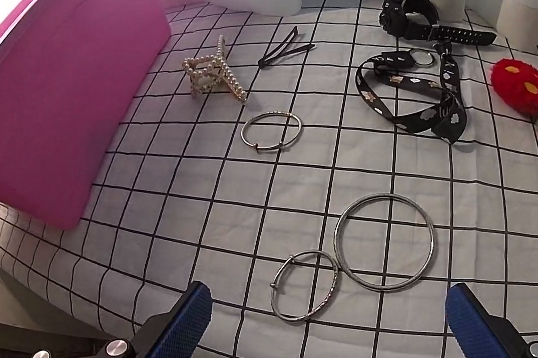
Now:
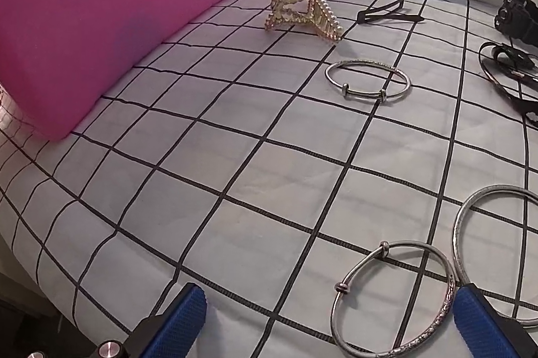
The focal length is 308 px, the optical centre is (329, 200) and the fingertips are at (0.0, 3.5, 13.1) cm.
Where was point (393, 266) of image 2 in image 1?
[300, 266]
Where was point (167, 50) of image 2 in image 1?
[125, 131]
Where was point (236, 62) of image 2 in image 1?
[179, 135]
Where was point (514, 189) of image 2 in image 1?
[380, 195]
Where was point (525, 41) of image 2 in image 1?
[408, 38]
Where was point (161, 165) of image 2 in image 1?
[156, 233]
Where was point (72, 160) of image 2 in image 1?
[92, 241]
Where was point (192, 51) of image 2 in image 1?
[145, 129]
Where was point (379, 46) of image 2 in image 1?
[277, 91]
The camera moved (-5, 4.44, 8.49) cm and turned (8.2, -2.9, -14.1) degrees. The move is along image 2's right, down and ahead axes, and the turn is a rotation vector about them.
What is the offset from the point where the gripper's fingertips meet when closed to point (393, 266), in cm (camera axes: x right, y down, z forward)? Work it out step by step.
Same point in image 1: (300, 266)
Lens distortion: small
Corrected for the turn = (300, 266) rotated by (-8.2, 2.9, 14.1) degrees = (293, 305)
Parallax in x = 293 - 393 = -100 px
Pixels from centre = 293 - 329 = -36 px
Depth = (focal length · move right - pixels from centre · move ahead) / parallax = (308 · (-5) - (-36) · 8.49) / (-100) = (-1540 - (-305.64)) / (-100) = -1234.36 / (-100) = 12.3 cm
Right of the camera = (x - centre x) · depth / focal length = (393 - 329) · 12.3 / 308 = 2.6 cm
Down from the camera = (y - centre y) · depth / focal length = (266 - 200) · 12.3 / 308 = 2.6 cm
Offset = (right, down, depth) - fingertips = (2.6, 2.6, 12.3) - (0.0, 3.5, 13.1) = (2.6, -0.9, -0.8) cm
Between the fingers? maybe
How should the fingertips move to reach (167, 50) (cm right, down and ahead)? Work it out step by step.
Same point in image 1: (125, 131)
Lens distortion: noticeable, but triangulation still works here
Corrected for the turn = (125, 131) rotated by (-8.2, 2.9, 14.1) degrees = (169, 135)
Parallax in y = 135 - 50 = 85 px
Pixels from centre = 135 - 200 = -65 px
Depth = (focal length · move down - pixels from centre · move ahead) / parallax = (308 · 4.44 - (-65) · 8.49) / 85 = (1367.52 - (-551.85)) / 85 = 1919.37 / 85 = 22.6 cm
Right of the camera ≈ -14.6 cm
Down from the camera ≈ -13.6 cm
Offset = (right, down, depth) - fingertips = (-14.6, -13.6, 22.6) - (0.0, 3.5, 13.1) = (-14.6, -17.1, 9.5) cm
Between the fingers? no
